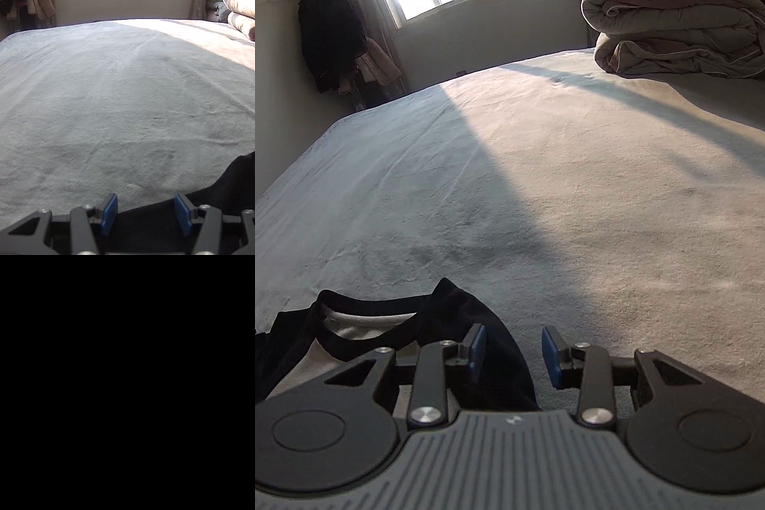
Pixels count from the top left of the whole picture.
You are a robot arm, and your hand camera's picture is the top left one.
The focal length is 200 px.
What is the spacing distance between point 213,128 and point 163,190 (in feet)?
0.366

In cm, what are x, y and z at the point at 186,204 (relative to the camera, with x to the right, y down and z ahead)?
(3.5, 4.6, 11.2)

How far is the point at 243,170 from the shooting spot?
0.154 meters

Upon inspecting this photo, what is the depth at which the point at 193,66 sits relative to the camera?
403mm

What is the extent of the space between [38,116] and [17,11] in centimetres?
213.0

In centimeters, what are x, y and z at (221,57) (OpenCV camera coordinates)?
(23.7, -18.7, 46.4)

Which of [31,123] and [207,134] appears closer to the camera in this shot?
[207,134]

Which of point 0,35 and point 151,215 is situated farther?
point 0,35

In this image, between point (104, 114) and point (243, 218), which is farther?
point (104, 114)

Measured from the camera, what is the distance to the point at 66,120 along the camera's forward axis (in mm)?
264

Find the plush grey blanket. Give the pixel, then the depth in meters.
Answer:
(93, 89), 0.335 meters

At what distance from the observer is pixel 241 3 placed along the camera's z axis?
0.719 m

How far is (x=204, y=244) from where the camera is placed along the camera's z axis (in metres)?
0.060

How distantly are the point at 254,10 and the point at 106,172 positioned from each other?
2.864 ft

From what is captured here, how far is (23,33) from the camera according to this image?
1.140 meters

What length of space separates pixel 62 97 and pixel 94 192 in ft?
0.658

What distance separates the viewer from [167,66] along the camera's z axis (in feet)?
1.334

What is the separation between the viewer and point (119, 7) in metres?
1.951
